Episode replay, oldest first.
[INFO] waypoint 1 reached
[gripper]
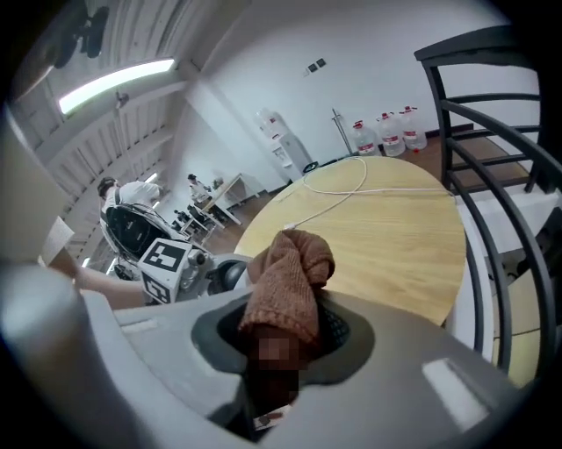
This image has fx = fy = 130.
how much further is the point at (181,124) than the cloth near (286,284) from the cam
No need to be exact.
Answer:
~194 cm
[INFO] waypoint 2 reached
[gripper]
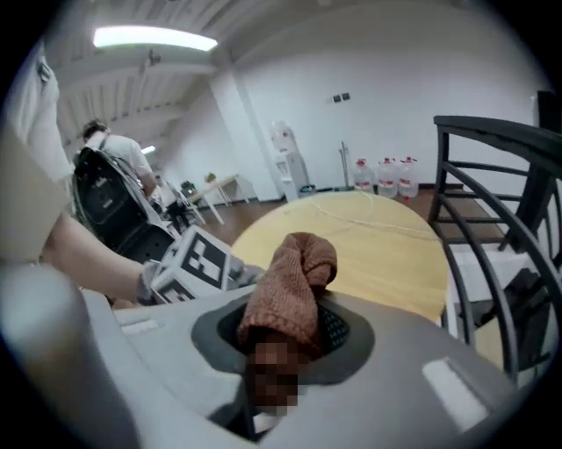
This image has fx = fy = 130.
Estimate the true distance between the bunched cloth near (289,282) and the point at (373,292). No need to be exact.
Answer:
~20 cm
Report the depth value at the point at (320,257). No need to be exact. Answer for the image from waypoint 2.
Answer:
~10 cm
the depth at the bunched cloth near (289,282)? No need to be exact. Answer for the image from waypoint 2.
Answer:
~8 cm
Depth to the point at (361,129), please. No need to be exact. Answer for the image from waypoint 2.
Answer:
~135 cm
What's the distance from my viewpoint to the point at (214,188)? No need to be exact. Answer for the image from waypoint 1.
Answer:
~267 cm
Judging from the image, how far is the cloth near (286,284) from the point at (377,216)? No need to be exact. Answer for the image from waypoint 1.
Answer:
~22 cm
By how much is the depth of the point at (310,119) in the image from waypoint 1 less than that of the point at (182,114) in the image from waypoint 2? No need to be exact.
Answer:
69 cm
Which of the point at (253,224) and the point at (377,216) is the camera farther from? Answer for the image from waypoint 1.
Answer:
the point at (253,224)
